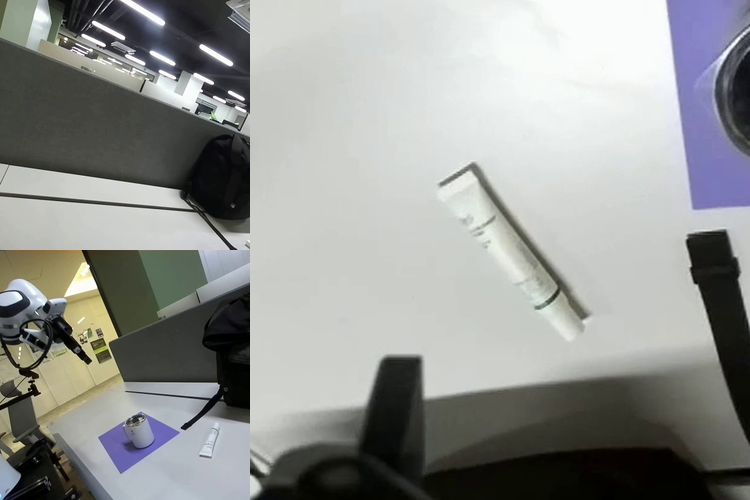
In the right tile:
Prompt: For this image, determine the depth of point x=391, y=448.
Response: ~4.9 in

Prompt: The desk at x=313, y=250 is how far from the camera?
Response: ~26.8 in

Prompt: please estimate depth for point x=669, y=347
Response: ~25.3 in

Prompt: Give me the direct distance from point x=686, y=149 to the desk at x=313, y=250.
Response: ~11.6 in

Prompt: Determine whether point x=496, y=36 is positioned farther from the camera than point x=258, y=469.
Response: no

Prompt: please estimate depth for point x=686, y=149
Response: ~21.6 in

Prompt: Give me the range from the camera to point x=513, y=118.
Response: ~22.5 in

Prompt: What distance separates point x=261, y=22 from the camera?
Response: ~22.8 in

